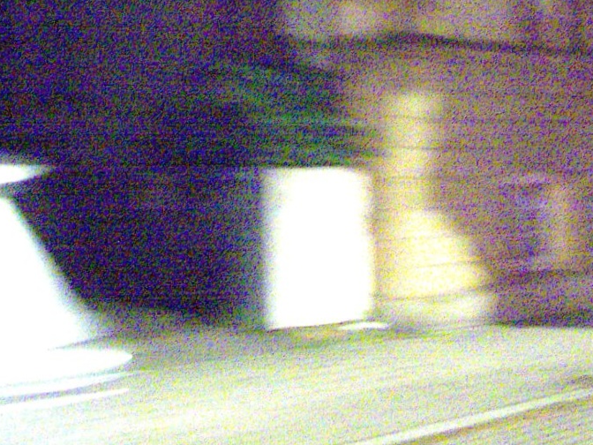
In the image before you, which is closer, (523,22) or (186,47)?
(523,22)

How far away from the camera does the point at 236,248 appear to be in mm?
8392

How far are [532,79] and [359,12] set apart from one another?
6.74 feet

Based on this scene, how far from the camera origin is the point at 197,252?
8995 mm

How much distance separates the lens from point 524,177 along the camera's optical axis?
9288mm

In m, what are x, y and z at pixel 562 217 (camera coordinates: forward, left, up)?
(9.63, -2.95, 0.06)

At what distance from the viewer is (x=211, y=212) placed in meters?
8.73

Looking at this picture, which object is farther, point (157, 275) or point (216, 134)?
point (157, 275)

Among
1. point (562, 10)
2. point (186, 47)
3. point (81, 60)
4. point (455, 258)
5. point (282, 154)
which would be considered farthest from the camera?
point (81, 60)

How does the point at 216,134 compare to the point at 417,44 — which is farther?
the point at 216,134

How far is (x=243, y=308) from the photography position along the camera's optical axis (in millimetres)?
8236

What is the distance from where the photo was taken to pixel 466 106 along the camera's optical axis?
844 cm

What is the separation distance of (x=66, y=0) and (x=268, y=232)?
27.0 ft

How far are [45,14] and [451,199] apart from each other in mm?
9487

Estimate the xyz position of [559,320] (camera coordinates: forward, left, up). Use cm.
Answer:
(874, -263, -94)

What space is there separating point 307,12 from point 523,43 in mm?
2233

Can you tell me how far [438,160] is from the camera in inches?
324

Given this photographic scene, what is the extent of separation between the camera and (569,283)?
9416 millimetres

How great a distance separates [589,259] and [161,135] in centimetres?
522

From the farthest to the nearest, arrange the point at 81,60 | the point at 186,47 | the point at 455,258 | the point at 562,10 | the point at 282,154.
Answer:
the point at 81,60, the point at 186,47, the point at 562,10, the point at 455,258, the point at 282,154

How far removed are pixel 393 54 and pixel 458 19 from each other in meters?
0.88

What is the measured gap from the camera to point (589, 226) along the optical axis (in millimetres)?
9697

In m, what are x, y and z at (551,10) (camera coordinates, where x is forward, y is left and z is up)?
(9.29, -2.76, 2.20)
